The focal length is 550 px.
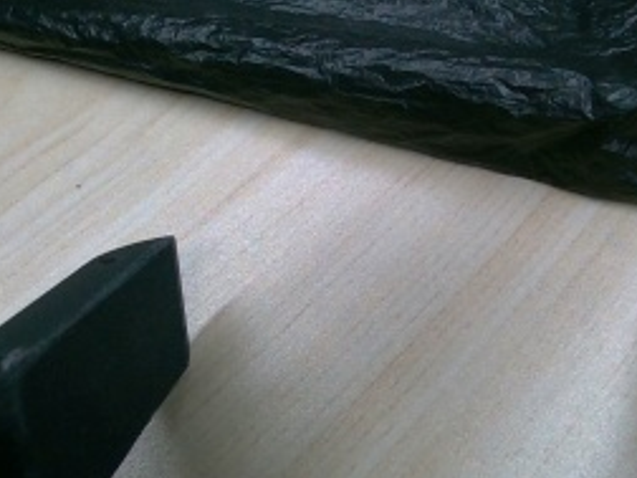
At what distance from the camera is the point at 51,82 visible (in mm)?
138

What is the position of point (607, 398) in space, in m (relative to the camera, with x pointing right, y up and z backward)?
(0.051, -0.028, -0.091)

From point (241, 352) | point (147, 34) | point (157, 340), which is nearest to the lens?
point (157, 340)

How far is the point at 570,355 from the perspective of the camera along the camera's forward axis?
0.095m

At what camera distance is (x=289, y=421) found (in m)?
0.098

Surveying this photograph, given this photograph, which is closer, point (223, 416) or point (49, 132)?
point (223, 416)

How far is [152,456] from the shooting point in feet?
0.326

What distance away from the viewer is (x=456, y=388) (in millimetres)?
96

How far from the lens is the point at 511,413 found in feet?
0.304

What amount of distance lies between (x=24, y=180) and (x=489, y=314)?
0.101m

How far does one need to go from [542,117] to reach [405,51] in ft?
0.102

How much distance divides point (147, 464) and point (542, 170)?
92mm

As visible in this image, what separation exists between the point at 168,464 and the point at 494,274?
0.219 ft

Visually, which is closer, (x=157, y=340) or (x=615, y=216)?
(x=157, y=340)

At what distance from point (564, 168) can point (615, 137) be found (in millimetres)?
11

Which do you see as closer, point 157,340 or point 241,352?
point 157,340

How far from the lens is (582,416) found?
0.091 m

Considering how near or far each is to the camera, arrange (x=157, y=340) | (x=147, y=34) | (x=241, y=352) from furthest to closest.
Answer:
1. (x=147, y=34)
2. (x=241, y=352)
3. (x=157, y=340)

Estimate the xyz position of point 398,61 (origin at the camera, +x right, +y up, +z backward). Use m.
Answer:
(0.016, 0.036, -0.109)

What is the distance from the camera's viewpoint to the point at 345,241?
0.111 meters

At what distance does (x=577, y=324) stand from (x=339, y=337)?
4.4 centimetres

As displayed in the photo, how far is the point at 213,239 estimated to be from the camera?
11.5 cm

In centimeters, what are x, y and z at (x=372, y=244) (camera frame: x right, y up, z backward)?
(1.1, -0.1, -11.0)
